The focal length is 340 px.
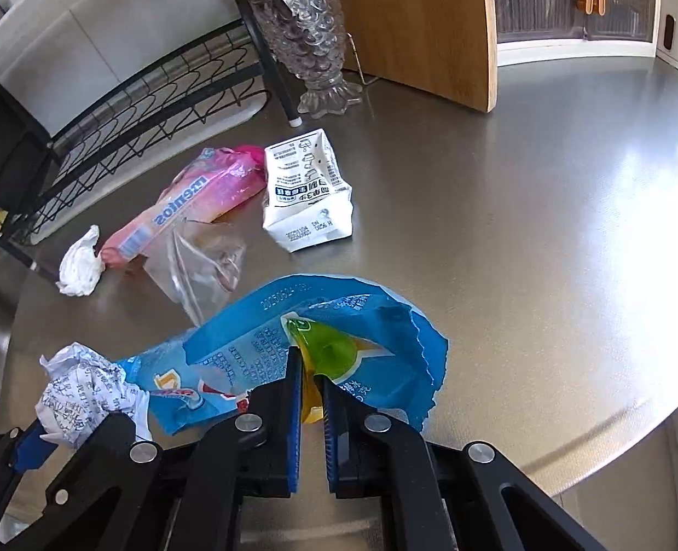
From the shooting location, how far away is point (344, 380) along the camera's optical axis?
12.6 centimetres

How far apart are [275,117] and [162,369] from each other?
26.3 centimetres

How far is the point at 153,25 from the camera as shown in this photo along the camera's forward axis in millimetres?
329

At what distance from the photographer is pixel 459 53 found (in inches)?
8.30

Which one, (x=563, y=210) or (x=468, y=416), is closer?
(x=468, y=416)

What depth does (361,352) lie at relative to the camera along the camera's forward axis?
12.5 cm

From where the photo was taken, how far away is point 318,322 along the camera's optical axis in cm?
12.2

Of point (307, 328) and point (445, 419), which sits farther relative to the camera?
point (445, 419)

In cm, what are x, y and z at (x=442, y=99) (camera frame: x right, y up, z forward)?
(9.7, 15.9, 26.6)

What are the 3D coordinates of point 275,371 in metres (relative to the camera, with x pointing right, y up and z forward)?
(-0.025, -0.039, 0.131)

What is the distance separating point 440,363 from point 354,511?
84 millimetres

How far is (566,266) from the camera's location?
16.5 cm

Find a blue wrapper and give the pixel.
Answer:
(308, 348)

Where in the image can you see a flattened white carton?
(308,195)

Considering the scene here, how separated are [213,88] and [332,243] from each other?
164mm

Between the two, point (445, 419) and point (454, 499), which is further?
point (445, 419)

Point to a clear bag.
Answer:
(204, 260)

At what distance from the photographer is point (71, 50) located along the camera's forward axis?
297 mm

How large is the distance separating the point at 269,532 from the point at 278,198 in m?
0.197

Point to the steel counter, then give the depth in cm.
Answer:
(527, 222), 18.5 cm

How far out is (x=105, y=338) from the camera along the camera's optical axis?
21.6 cm
